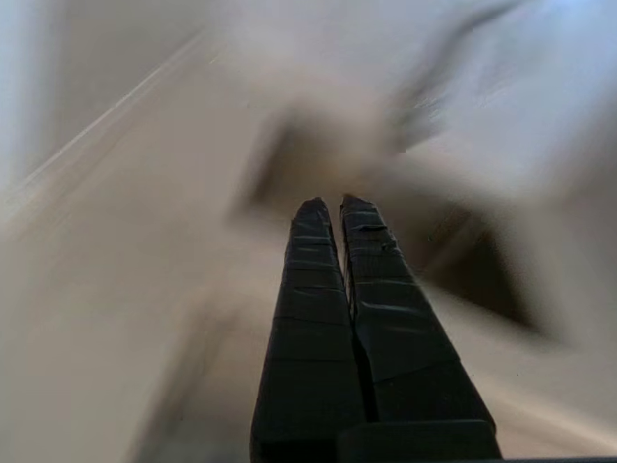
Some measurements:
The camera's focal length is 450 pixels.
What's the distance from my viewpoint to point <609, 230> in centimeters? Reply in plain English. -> The camera is 91.7 cm from point <609, 230>.
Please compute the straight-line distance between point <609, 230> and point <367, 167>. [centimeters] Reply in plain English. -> I get 50.1 cm.
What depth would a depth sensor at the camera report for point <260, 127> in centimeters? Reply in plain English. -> Roughly 80.3 cm from the viewpoint.
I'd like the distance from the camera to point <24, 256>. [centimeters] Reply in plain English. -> Its depth is about 39.2 cm.
